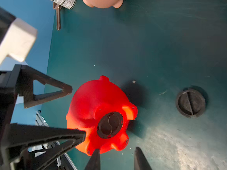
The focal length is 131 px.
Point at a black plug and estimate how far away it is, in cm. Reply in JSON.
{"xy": [110, 125], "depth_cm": 19.0}
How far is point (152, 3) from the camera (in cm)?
23.3
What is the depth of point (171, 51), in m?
0.201
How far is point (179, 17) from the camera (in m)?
0.197
